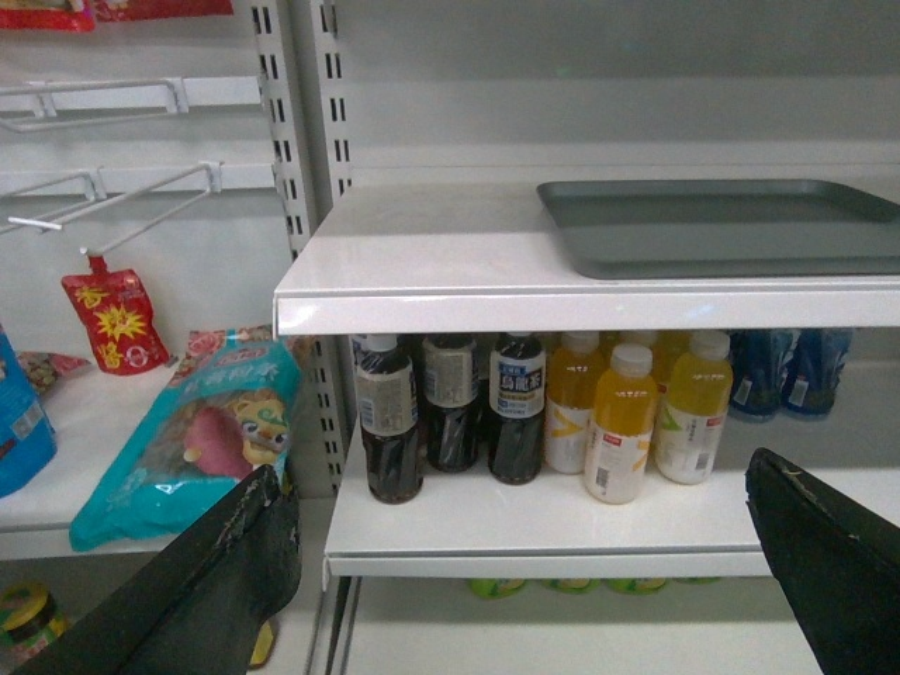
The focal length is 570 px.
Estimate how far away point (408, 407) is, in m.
0.604
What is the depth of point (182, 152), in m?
0.722
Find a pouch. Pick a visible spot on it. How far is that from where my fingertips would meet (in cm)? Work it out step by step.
Where the fingertips would meet: at (506, 475), depth ≈ 10.0 cm
Pouch: at (117, 317), depth ≈ 77.6 cm
Forward = object depth - fingertip depth = 77.6 - 10.0 = 67.6 cm
Right of the fingertips ≈ -47.5 cm
Down from the fingertips ≈ -6.5 cm
Straight-line distance = √(forward² + right² + down²) = √(67.6² + (-47.5)² + (-6.5)²) = 82.9 cm
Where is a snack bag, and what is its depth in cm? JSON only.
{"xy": [198, 438], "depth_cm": 60.9}
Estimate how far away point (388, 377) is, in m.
0.579
